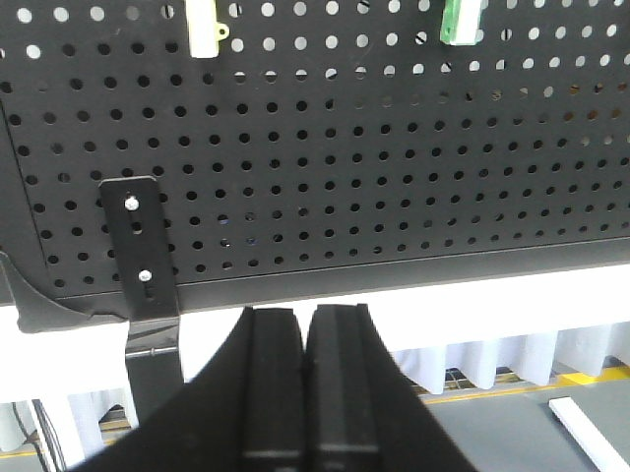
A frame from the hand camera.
> At what distance from the camera does the black bracket at (141, 247) appear in metres? Leave out the unit.
0.280
